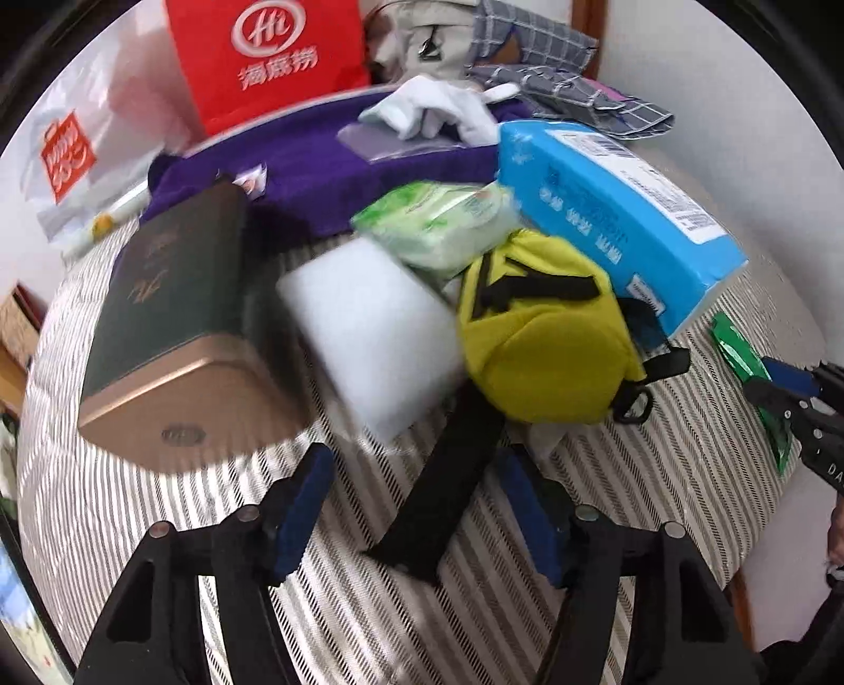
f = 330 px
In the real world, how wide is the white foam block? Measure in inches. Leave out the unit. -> 1.9
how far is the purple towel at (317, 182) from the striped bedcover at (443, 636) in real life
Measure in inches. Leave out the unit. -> 8.8
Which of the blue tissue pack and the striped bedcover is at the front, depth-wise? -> striped bedcover
